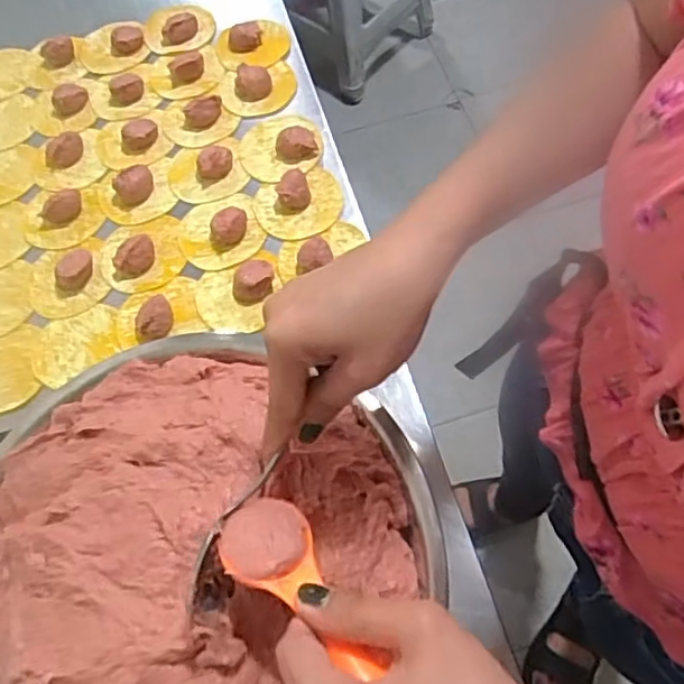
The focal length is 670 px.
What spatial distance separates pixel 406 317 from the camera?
0.30m

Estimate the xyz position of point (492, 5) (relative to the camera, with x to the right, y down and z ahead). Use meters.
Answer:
(0.427, -0.956, 1.764)

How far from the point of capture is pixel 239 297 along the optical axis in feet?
1.91

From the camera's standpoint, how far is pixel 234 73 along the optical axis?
2.343 ft

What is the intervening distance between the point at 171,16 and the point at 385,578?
0.65m

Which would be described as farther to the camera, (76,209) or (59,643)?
(76,209)

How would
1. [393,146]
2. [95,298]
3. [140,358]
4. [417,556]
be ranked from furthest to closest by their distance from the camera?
1. [393,146]
2. [95,298]
3. [140,358]
4. [417,556]

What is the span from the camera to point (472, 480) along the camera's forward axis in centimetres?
126.6

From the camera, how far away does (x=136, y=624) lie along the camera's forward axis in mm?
351

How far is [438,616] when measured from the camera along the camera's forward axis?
0.959 feet

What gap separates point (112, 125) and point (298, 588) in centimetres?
55.9

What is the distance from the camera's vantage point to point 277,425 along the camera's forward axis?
0.33 meters

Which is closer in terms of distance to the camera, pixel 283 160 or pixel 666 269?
pixel 666 269

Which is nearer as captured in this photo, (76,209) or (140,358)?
(140,358)

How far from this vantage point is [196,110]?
673 millimetres

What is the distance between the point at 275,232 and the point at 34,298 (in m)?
0.23

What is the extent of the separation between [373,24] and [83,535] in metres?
1.46

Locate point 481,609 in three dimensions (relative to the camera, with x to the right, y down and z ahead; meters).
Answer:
(0.098, 0.183, 0.501)

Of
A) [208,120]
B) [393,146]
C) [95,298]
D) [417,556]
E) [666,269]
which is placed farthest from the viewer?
[393,146]

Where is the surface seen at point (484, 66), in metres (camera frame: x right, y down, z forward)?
(0.377, -0.727, 1.666)

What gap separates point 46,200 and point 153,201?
104 millimetres

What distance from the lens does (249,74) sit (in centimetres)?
67.8

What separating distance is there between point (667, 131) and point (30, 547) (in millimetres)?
363
